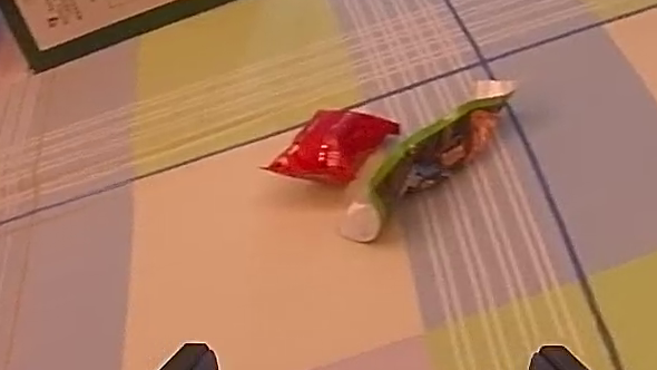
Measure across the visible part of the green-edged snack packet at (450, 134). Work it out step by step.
Physical span ≈ 11.5 cm
Opposite edges: (340, 225), (511, 85)
Span in pixels = √((511 − 340)² + (225 − 85)²) = 221 px
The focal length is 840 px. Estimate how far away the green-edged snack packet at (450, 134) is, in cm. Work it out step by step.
Depth = focal length × physical span / span in pixels = 840 × 11.5 / 221 = 43.7 cm
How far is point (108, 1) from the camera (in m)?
0.61
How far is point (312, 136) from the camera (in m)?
0.43
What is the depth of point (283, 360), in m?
0.37
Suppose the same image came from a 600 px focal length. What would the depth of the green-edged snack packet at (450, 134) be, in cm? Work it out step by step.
Depth = focal length × physical span / span in pixels = 600 × 11.5 / 221 = 31.2 cm
